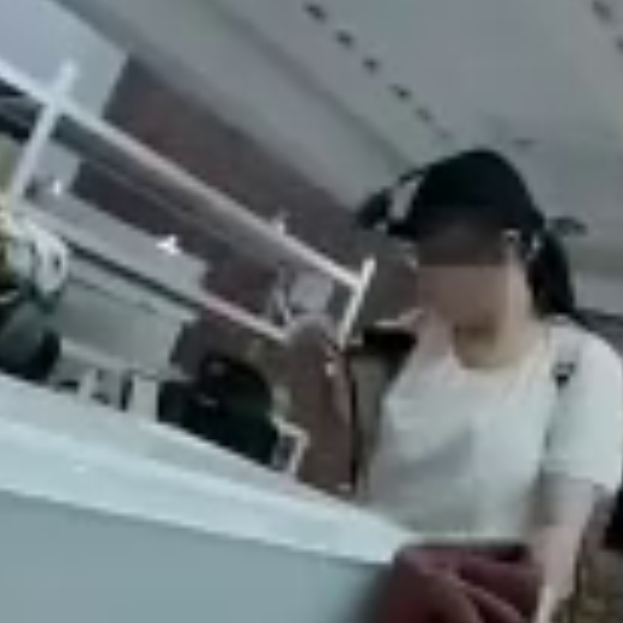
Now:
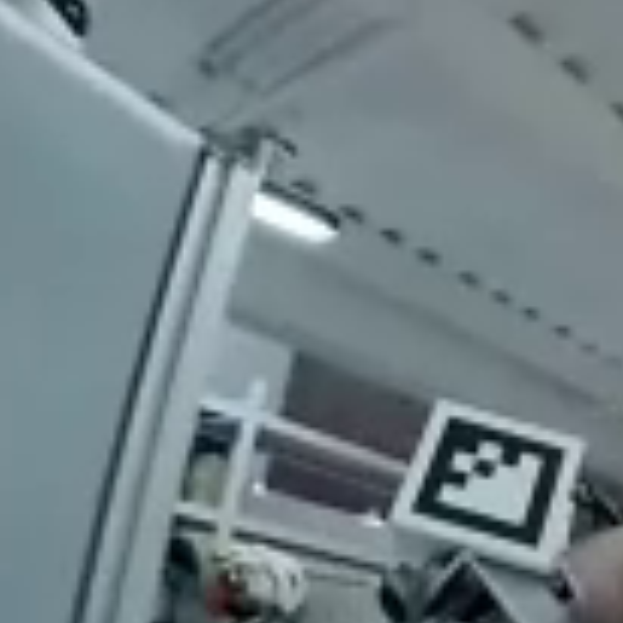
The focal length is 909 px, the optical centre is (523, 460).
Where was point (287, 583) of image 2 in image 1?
[48, 263]
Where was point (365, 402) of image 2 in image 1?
[188, 124]
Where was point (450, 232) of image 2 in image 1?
out of view
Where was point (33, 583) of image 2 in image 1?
out of view
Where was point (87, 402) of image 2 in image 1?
out of view
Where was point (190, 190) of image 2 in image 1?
out of view
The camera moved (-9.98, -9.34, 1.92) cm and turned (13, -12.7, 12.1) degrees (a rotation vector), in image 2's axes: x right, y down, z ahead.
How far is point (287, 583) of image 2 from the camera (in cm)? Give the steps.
Same point in image 1: (48, 263)
Lens distortion: too large to triangulate
Depth by eye ≈ 212.7 cm
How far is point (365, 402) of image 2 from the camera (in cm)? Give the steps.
Same point in image 1: (188, 124)
Lens distortion: too large to triangulate
Depth by eye ≈ 473.8 cm
